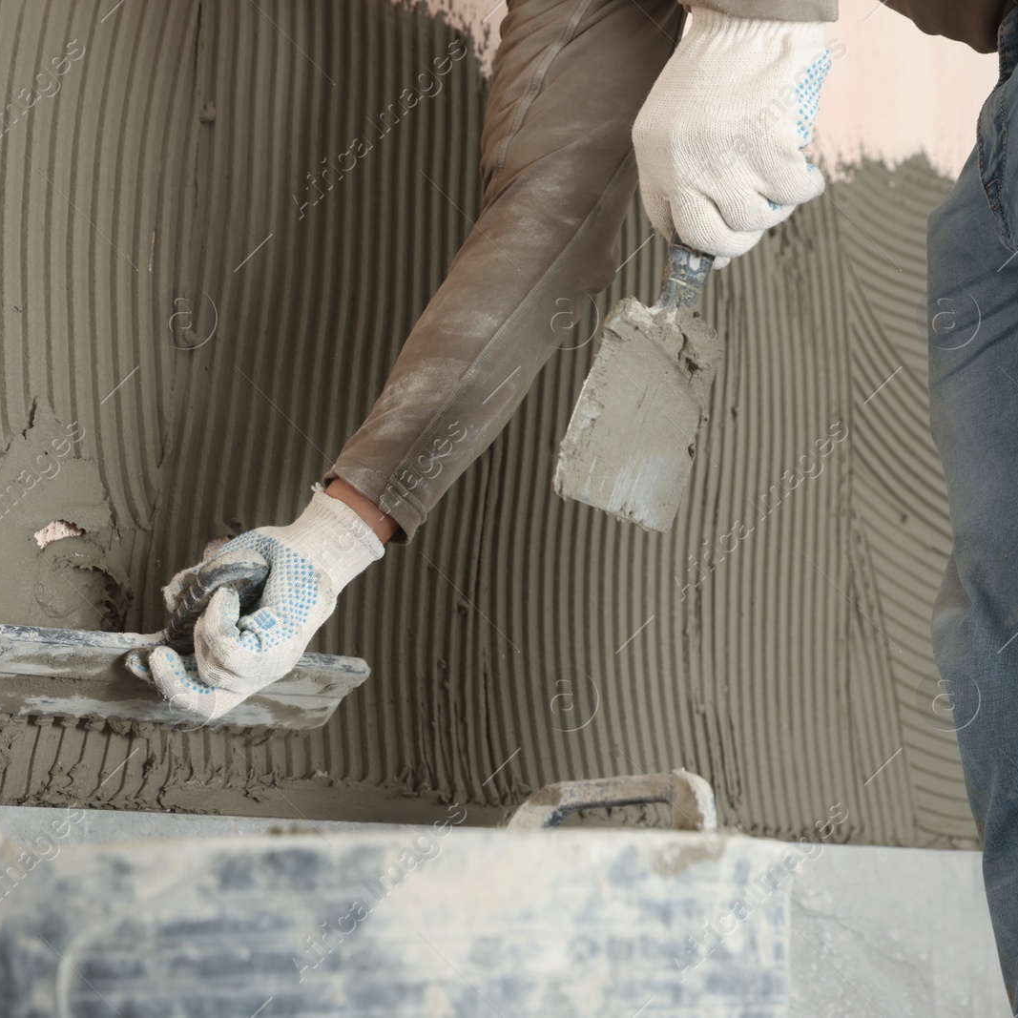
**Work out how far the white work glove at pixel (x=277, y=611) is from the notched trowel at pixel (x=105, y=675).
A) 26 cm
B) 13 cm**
B

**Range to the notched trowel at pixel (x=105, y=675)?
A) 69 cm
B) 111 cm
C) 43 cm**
B

